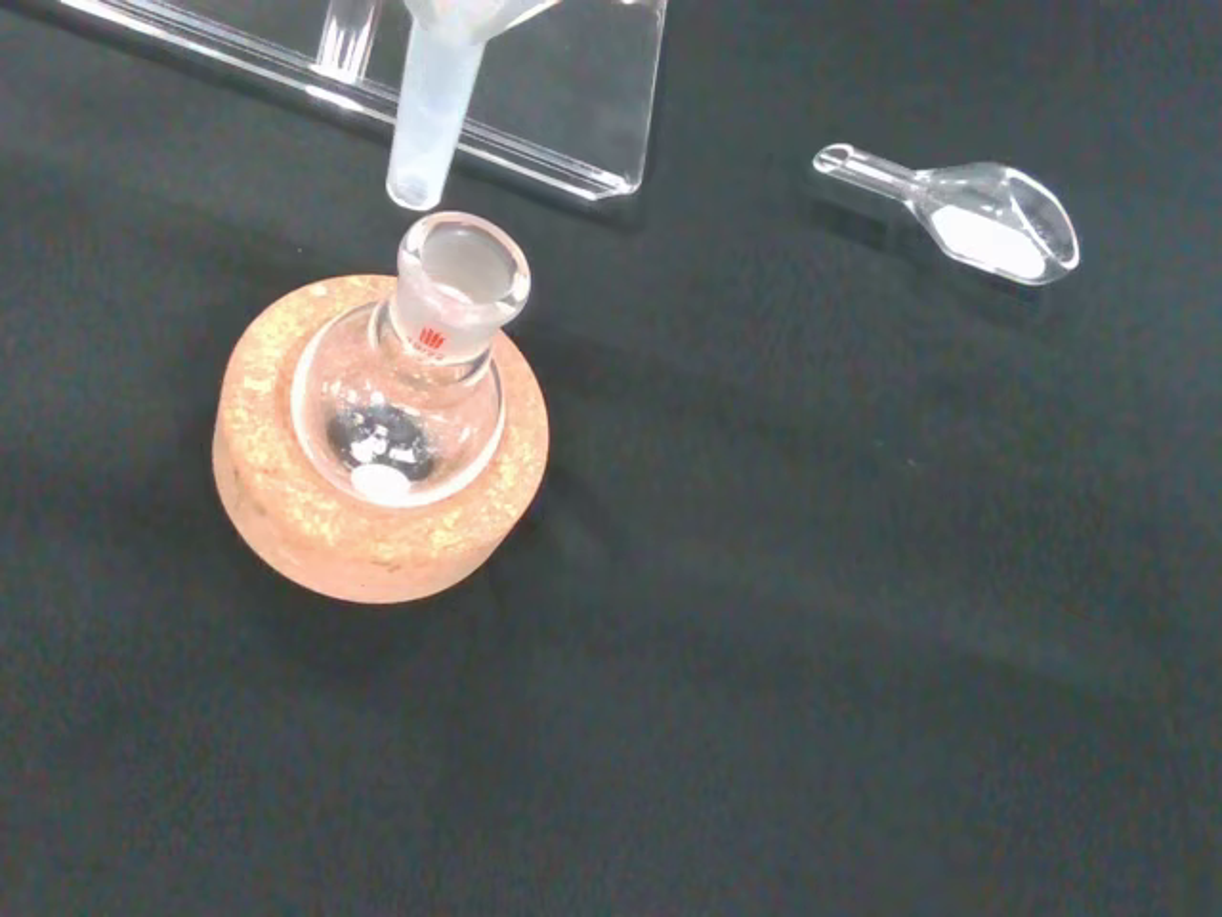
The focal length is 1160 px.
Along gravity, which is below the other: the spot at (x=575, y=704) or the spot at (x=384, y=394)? The spot at (x=575, y=704)
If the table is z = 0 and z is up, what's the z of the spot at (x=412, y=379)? About 58 mm
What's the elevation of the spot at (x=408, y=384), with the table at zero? About 55 mm
